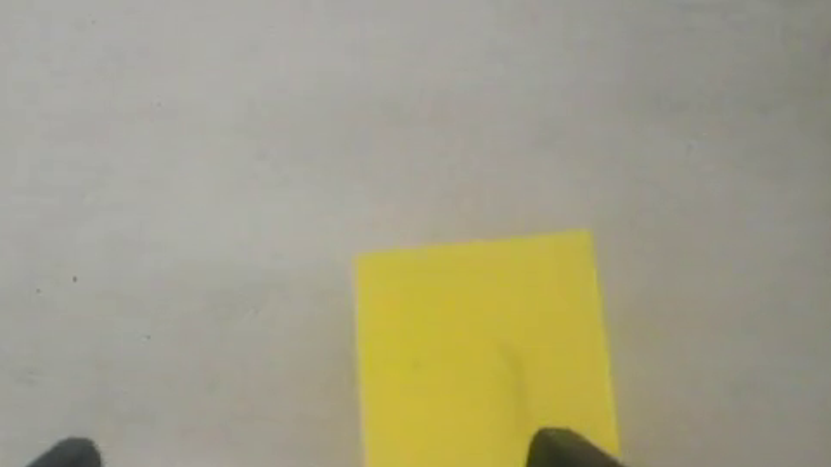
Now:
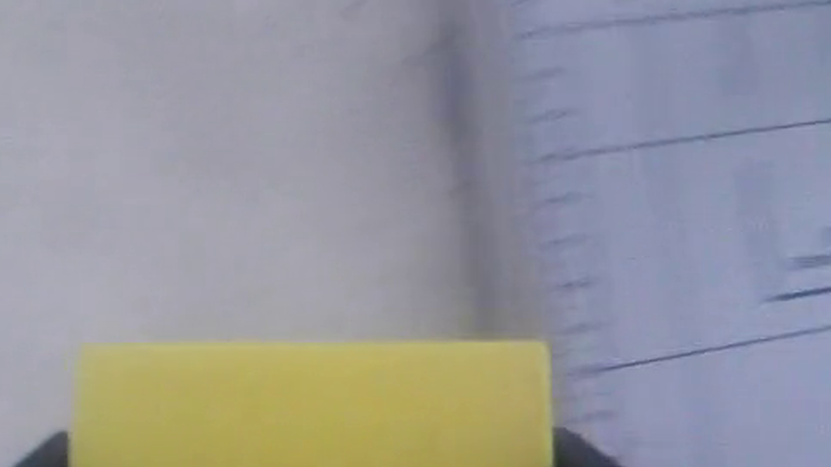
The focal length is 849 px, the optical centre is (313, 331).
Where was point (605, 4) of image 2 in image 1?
out of view
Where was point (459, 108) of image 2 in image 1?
out of view
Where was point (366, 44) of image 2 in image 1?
[817, 32]
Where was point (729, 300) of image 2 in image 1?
out of view
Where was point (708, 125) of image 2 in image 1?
out of view
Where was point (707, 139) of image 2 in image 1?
out of view
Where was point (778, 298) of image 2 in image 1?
out of view
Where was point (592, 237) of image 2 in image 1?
out of view
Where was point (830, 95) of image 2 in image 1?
out of view
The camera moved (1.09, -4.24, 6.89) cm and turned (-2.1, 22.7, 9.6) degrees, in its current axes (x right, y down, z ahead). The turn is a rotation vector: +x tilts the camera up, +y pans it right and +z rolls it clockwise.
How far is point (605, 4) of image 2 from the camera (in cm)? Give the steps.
Match in image 1: out of view, so can't triangulate
Depth ≈ 21.5 cm
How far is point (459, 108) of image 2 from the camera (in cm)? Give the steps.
Match in image 1: out of view, so can't triangulate
Depth ≈ 23.8 cm
